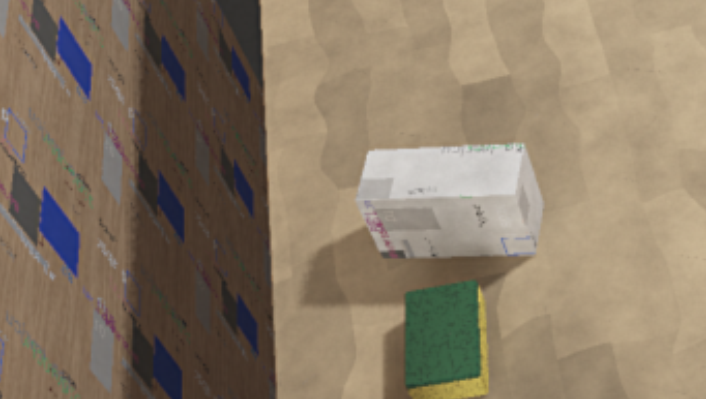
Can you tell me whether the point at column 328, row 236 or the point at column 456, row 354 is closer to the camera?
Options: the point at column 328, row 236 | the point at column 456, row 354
the point at column 456, row 354
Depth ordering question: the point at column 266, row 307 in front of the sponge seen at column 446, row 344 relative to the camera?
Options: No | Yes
No
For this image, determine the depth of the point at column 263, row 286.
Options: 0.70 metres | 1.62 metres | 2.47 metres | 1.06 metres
2.47 metres
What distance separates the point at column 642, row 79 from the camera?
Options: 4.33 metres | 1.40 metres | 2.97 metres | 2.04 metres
1.40 metres
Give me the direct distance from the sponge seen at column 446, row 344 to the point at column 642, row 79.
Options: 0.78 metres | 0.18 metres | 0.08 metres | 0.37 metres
0.37 metres
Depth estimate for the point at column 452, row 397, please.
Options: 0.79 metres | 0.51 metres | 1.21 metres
1.21 metres
